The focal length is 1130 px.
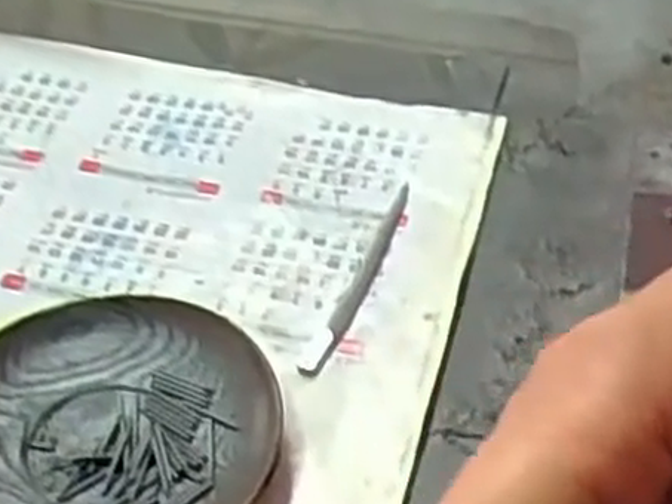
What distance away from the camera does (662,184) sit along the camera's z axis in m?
0.476

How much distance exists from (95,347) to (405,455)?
0.120m

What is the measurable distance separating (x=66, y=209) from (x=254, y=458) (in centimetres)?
16.5

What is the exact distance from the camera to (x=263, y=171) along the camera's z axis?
0.489 metres

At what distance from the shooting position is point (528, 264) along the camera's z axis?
1.460ft

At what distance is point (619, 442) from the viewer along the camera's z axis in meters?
0.168

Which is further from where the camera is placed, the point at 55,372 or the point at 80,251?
the point at 80,251

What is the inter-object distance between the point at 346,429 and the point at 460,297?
0.250ft

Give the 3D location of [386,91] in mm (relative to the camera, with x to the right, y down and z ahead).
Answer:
(24, -76, 534)

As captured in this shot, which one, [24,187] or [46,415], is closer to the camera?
[46,415]

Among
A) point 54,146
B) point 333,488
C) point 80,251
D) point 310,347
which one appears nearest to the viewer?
point 333,488

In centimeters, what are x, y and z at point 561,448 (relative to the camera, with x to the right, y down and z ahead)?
(3.4, 2.9, 16.8)

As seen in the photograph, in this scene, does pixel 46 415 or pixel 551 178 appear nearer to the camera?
pixel 46 415

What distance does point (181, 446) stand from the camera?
380mm

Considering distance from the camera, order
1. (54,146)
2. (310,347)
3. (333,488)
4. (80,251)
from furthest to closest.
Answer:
(54,146) > (80,251) > (310,347) > (333,488)

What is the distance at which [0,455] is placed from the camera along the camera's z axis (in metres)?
0.380

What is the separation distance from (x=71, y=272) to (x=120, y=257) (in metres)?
0.020

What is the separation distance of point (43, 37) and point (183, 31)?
0.068 m

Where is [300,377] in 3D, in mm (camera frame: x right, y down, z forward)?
(-13, 45, 406)

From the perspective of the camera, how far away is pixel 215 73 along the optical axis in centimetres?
54.4

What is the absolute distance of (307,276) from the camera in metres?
0.444

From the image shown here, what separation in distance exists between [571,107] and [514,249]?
0.101 metres

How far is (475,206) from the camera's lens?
469 mm
